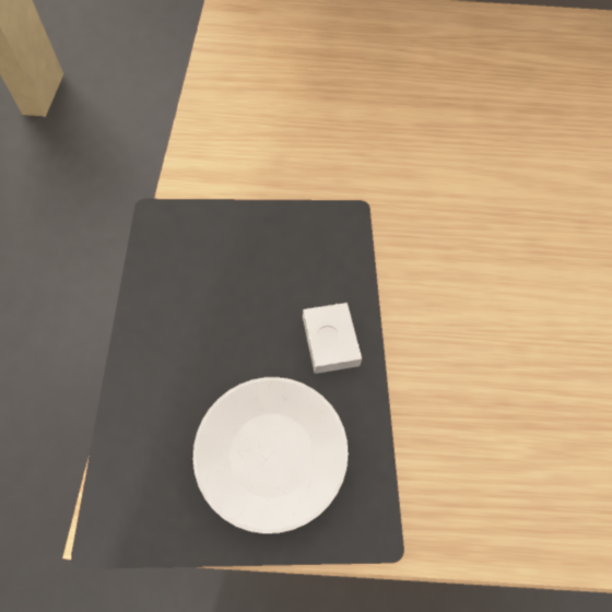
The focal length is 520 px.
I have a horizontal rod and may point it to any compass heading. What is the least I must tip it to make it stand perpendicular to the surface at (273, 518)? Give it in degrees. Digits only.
58
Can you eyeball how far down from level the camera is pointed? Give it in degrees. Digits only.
61
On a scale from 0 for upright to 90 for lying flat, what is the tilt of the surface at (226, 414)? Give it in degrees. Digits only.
58
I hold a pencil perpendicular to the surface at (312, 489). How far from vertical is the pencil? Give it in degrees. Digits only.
31
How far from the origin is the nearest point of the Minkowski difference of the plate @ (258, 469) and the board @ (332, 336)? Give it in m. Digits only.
0.023
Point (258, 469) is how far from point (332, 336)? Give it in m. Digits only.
0.151
